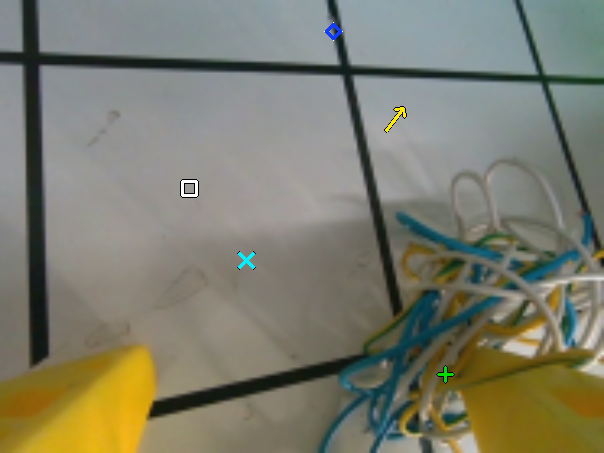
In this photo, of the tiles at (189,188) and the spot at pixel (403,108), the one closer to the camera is the tiles at (189,188).
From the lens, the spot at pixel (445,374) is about 8.9 cm away.
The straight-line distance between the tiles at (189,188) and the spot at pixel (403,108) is 8.5 cm.
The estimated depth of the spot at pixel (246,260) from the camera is 11.0 cm.
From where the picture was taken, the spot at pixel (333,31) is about 14.0 cm away.
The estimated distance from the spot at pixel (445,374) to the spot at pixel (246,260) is 6.1 cm.
